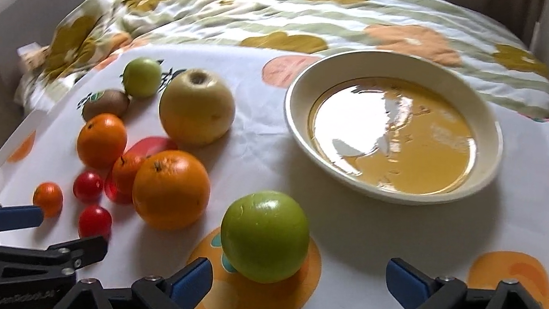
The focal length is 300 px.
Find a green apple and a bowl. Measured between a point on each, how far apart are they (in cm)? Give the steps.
Green apple: at (265, 236), depth ≈ 16.0 cm
Bowl: at (333, 70), depth ≈ 28.2 cm
Difference in the image plane ≈ 15.7 cm
Depth difference = 28.2 - 16.0 = 12.2 cm
Distance = √(difference in the image plane² + depth difference²) = √(15.7² + 12.2²) = 19.9 cm
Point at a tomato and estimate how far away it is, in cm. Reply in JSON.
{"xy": [87, 185], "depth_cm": 21.7}
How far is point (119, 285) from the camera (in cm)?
18.5
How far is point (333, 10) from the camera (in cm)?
83.7
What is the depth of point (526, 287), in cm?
16.4
